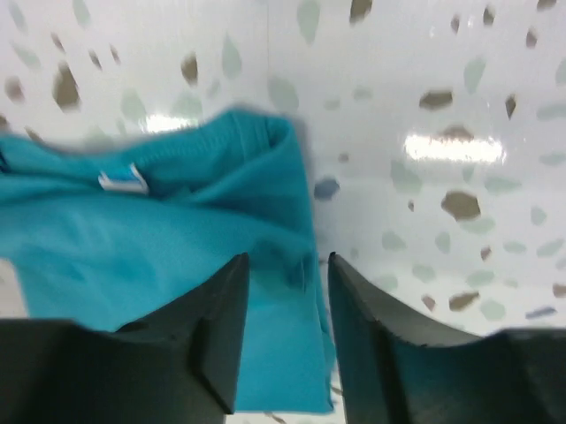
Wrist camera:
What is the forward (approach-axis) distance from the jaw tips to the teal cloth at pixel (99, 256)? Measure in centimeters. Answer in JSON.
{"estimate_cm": 2.9}
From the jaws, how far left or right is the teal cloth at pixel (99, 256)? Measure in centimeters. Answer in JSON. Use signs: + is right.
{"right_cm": -10.9}
